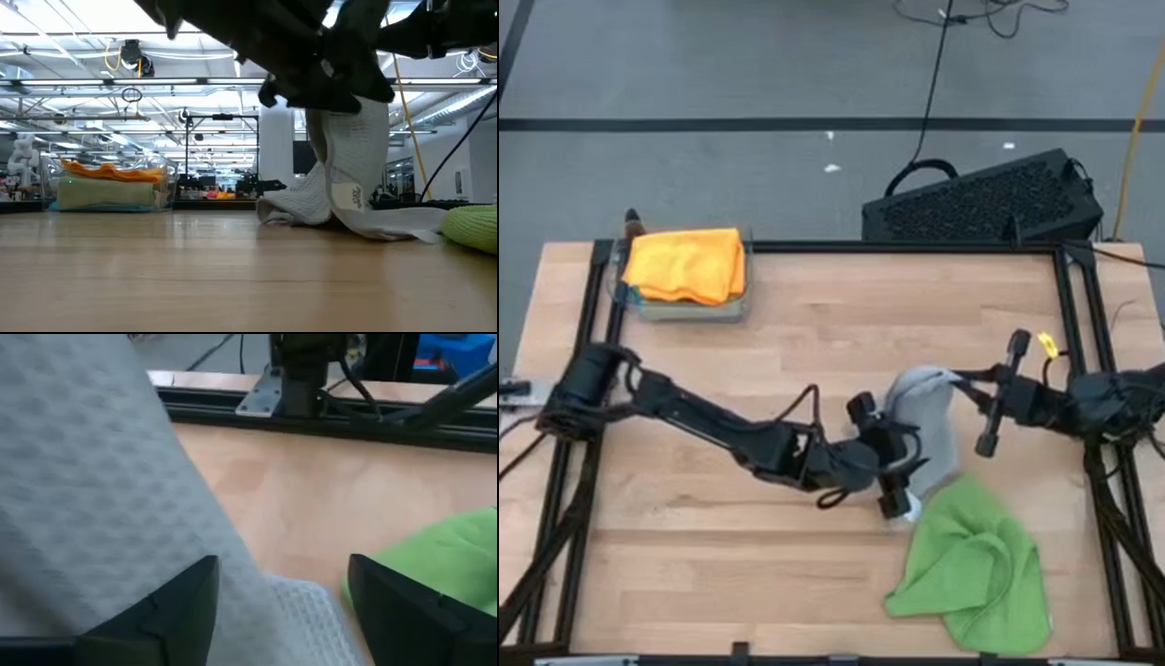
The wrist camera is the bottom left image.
The left-right offset of the grey fabric at x=54, y=492 with respect to the end effector is 6.6 centimetres left.
The camera is separated from the grey fabric at x=54, y=492 by 8.8 centimetres.
Aiming the end effector at the grey fabric at x=54, y=492 requires, in the camera image, a move up.
